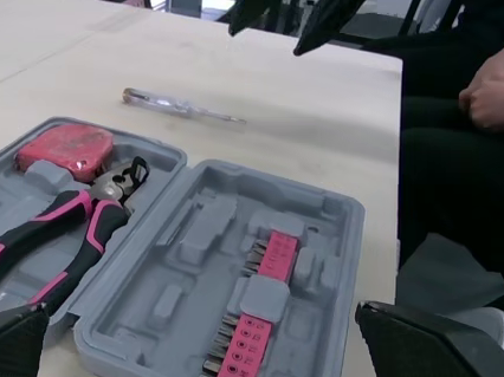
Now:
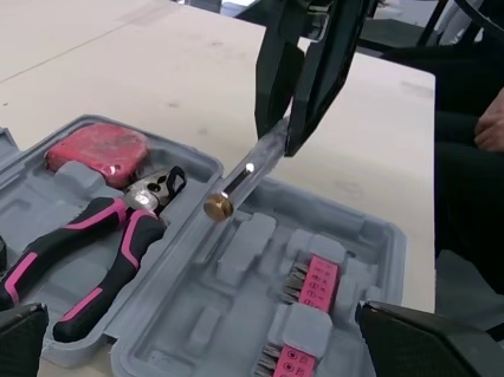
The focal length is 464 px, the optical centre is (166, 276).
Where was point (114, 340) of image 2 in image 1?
[77, 318]
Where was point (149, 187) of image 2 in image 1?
[114, 179]
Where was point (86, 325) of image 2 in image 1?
[52, 307]
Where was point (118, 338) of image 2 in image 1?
[81, 316]
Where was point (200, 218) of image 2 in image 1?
[163, 204]
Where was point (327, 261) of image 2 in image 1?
[286, 236]
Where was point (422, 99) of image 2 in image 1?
[389, 82]
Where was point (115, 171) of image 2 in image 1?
[81, 167]
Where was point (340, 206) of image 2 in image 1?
[300, 184]
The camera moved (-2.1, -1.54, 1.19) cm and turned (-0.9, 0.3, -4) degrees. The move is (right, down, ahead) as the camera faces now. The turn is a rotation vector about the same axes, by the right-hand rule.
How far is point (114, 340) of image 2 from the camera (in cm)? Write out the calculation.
In image 1: (77, 318)
Lens distortion: small
Corrected for the turn = (77, 318) rotated by (0.9, -0.3, 4) degrees = (72, 304)
Shift in x = 72 - 114 = -42 px
Pixels from centre = 72 - 166 = -94 px
Depth = (focal length * move right - pixels from centre * move ahead) / shift = (464 * (-2.1) - (-94) * 1.19) / (-42) = (-974.4 - (-111.86)) / (-42) = -862.54 / (-42) = 20.5 cm
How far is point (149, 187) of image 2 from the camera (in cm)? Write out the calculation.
In image 1: (114, 179)
Lens distortion: small
Corrected for the turn = (114, 179) rotated by (0.9, -0.3, 4) degrees = (119, 168)
Shift in x = 119 - 149 = -30 px
Pixels from centre = 119 - 166 = -47 px
Depth = (focal length * move right - pixels from centre * move ahead) / shift = (464 * (-2.1) - (-47) * 1.19) / (-30) = (-974.4 - (-55.93)) / (-30) = -918.47 / (-30) = 30.6 cm
